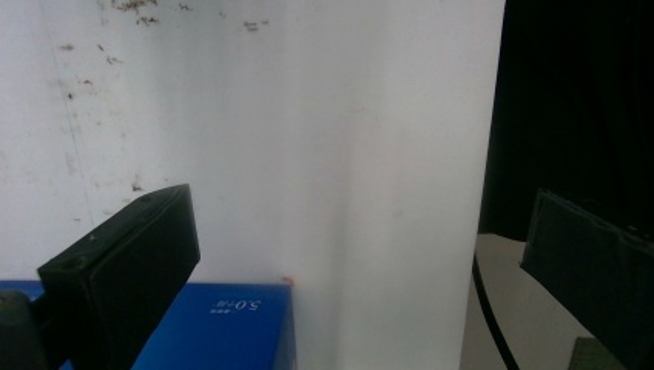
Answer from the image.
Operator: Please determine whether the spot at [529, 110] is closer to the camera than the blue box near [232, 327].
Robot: No
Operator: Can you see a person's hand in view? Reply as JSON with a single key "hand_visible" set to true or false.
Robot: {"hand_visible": false}
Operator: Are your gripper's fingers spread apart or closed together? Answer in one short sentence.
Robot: The gripper's fingers are spread apart.
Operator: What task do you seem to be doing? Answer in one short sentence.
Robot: I seem to be reaching near a blue box, perhaps to pick it up.
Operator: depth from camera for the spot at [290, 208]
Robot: 248 millimetres
